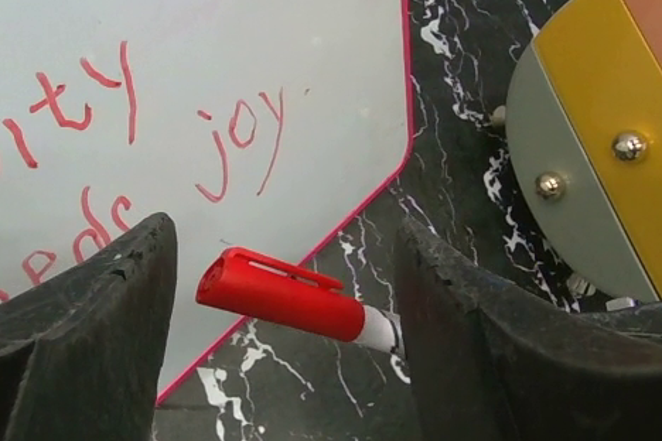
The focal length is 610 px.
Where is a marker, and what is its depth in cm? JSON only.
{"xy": [259, 287], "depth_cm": 14.2}
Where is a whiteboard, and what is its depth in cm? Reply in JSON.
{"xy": [54, 38], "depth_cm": 23.2}
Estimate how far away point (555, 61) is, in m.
0.456
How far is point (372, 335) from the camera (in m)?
0.154
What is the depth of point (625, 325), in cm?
17.2
